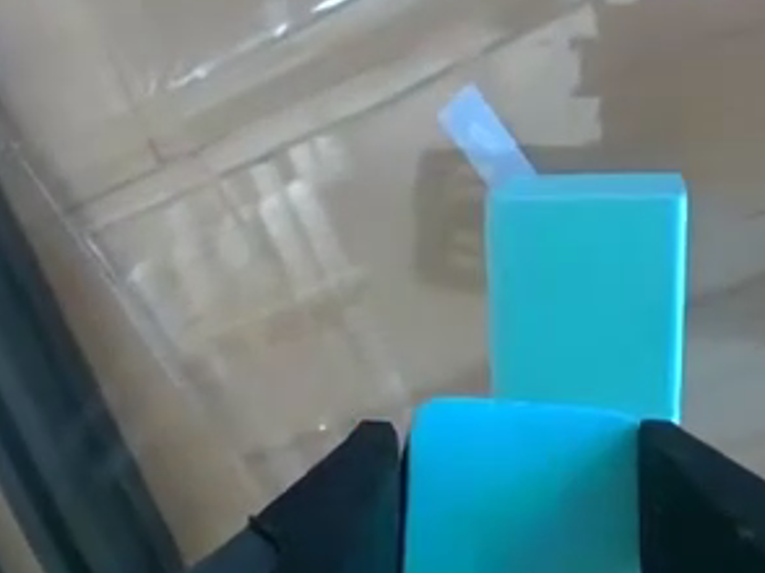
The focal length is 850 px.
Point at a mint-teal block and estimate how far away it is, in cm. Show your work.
Location: (584, 240)
Edge pixels: (490, 298), (683, 298)
Apparent size = 683 - 490 = 193 px
Actual size ~ 2.8 cm
Distance = focal length * actual size / apparent size = 850 * 2.8 / 193 = 12.3 cm
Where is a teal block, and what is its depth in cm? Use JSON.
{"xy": [521, 527], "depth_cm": 9.8}
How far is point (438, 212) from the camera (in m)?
0.168
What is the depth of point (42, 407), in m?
0.186
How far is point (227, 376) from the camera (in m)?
0.189
